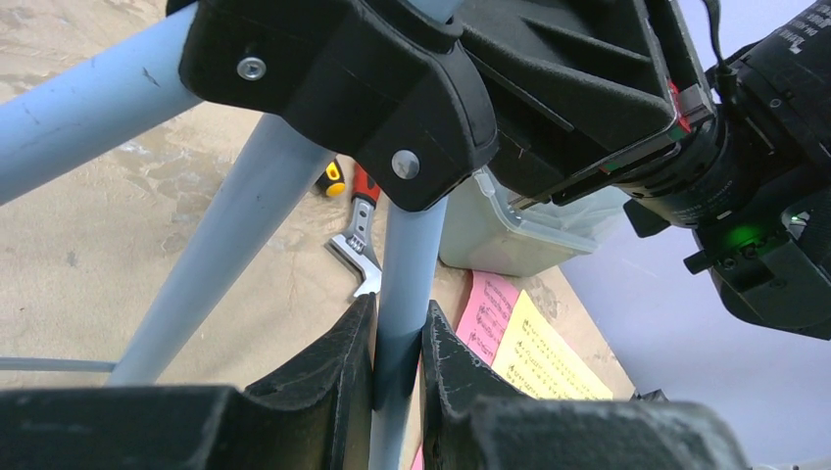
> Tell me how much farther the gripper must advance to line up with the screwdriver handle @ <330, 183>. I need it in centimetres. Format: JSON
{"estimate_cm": 24.1}
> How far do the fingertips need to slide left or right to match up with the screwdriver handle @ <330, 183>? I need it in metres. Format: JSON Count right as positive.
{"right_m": -0.083}
